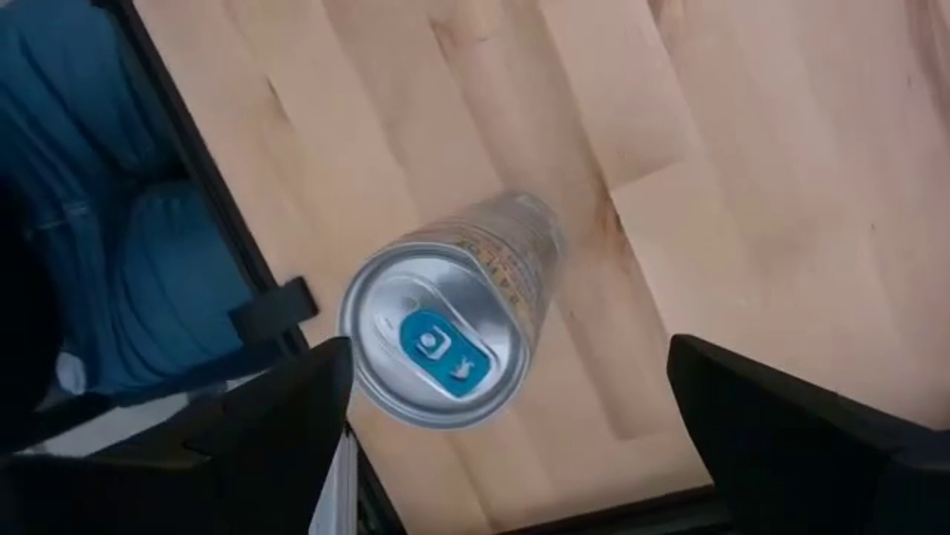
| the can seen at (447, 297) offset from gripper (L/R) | 1.7cm to the left |
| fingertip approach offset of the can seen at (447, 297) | 1.2cm |
